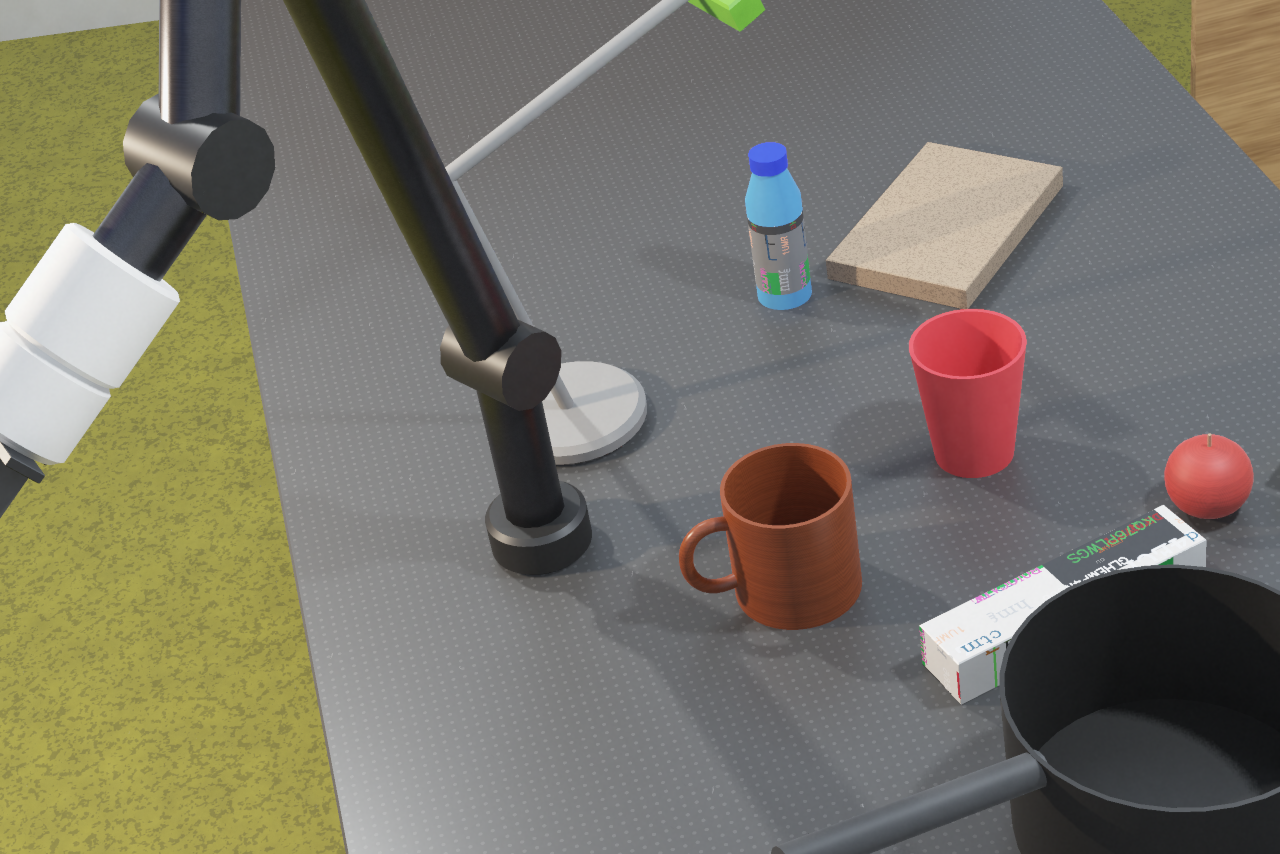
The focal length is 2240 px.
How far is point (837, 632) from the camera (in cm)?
153.3
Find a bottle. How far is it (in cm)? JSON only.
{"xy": [776, 230], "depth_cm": 178.9}
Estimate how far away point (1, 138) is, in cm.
381.9
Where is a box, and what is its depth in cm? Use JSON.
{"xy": [945, 225], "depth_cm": 186.3}
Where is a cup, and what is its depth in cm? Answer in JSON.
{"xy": [970, 404], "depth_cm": 158.5}
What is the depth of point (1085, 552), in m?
1.504
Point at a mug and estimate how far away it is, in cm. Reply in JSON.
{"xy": [785, 558], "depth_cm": 150.0}
